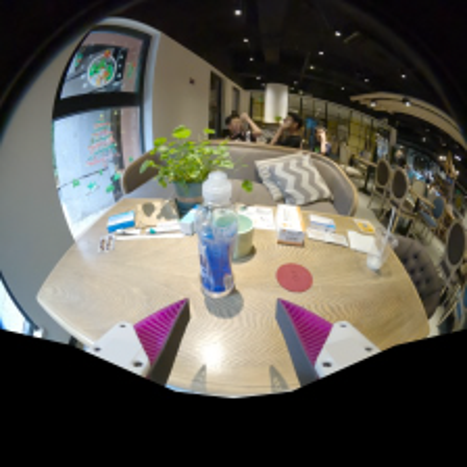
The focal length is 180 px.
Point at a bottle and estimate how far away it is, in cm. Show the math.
Position in the image: (215, 222)
Opposite edges: (199, 234), (236, 234)
Apparent span = 236 - 199 = 37 px
True span ~ 5.7 cm
Depth = focal length * true span / apparent span = 180 * 5.7 / 37 = 27.7 cm
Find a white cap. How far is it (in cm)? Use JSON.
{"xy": [217, 188], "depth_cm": 23.8}
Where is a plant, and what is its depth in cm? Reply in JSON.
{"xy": [186, 161], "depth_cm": 54.3}
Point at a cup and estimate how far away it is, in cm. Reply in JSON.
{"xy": [244, 244], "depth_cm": 43.6}
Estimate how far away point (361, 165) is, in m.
3.942
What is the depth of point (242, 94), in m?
4.801
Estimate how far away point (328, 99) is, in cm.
385.7
